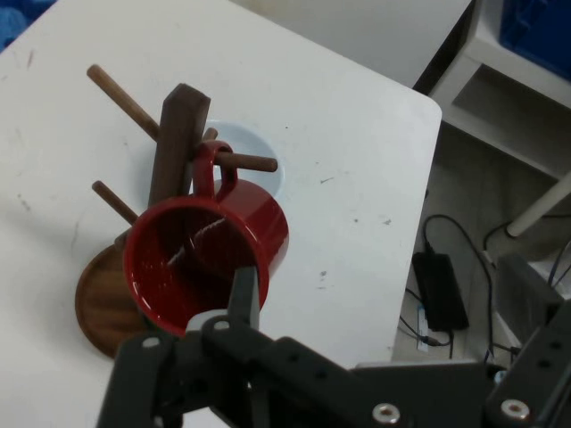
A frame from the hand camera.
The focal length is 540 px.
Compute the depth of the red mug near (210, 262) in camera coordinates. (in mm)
437 mm from the camera.
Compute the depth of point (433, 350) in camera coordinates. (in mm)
1282 mm from the camera.
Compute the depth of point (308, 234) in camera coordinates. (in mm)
685 mm from the camera.
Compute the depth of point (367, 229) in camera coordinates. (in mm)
718 mm from the camera.
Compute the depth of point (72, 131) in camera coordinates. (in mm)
656 mm from the camera.
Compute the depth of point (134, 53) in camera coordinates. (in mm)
752 mm from the camera.
